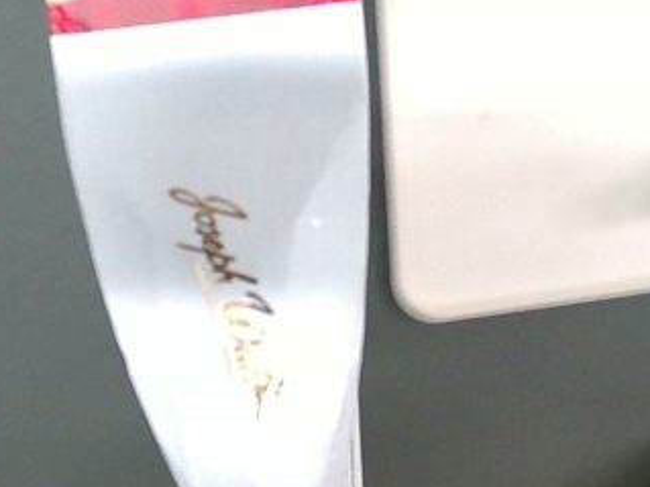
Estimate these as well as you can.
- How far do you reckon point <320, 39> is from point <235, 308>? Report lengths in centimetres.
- 3.3 centimetres
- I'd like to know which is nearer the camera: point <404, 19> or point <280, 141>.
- point <280, 141>
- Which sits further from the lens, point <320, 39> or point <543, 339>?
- point <543, 339>
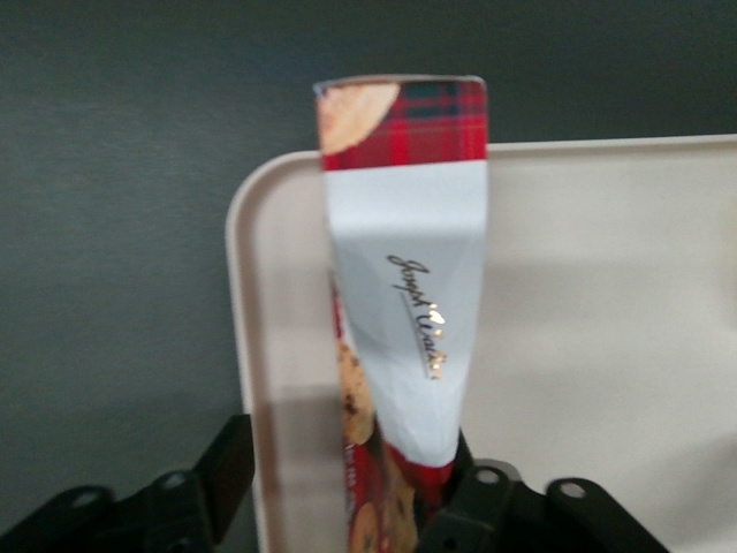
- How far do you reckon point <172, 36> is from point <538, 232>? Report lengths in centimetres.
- 18.2 centimetres
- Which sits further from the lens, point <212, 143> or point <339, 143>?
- point <212, 143>
